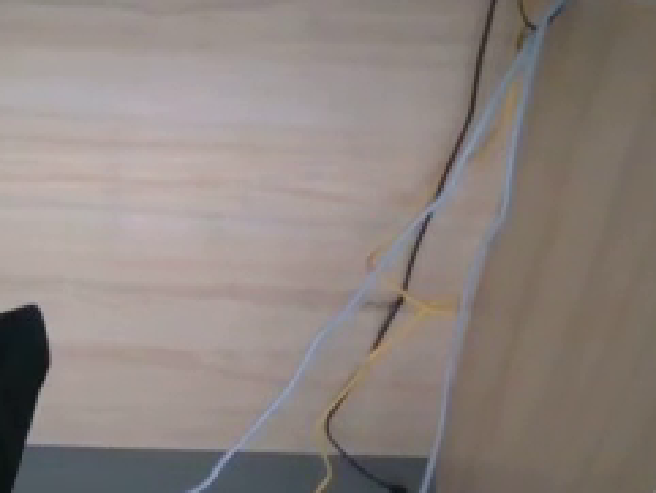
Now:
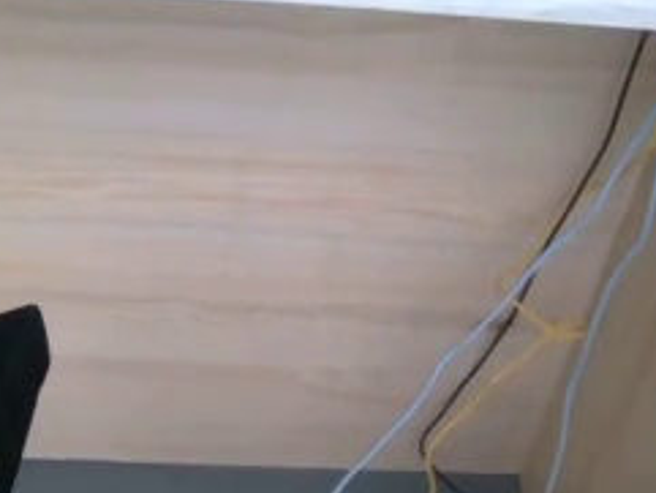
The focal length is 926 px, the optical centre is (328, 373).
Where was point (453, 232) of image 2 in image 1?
[330, 211]
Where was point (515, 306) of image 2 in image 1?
[396, 286]
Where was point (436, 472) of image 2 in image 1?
[347, 455]
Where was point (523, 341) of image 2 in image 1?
[403, 321]
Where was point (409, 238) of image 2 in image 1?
[287, 217]
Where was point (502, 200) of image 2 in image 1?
[374, 178]
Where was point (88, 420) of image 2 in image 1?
out of view
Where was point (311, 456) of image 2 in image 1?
[221, 438]
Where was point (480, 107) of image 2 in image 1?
[339, 84]
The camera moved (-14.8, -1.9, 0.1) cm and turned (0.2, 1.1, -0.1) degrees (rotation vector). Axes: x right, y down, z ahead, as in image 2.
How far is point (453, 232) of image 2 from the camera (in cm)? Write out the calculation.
In image 1: (330, 211)
Lens distortion: small
Without the rotation = (330, 211) rotated by (-0.2, -1.1, 0.1) degrees = (313, 214)
Shift in x = 313 − 453 = -140 px
Pixels from centre = 313 − 328 = -15 px
Depth = (focal length × move right − pixels from centre × move ahead) / shift = (926 × (-14.8) − (-15) × 0.1) / (-140) = (-13704.8 − (-1.5)) / (-140) = -13703.3 / (-140) = 97.9 cm
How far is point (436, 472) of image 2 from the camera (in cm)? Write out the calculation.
In image 1: (347, 455)
Lens distortion: small
Without the rotation = (347, 455) rotated by (-0.2, -1.1, 0.1) degrees = (329, 458)
Shift in x = 329 − 436 = -107 px
Pixels from centre = 329 − 328 = 1 px
Depth = (focal length × move right − pixels from centre × move ahead) / shift = (926 × (-14.8) − 1 × 0.1) / (-107) = (-13704.8 − 0.1) / (-107) = -13704.9 / (-107) = 128.1 cm
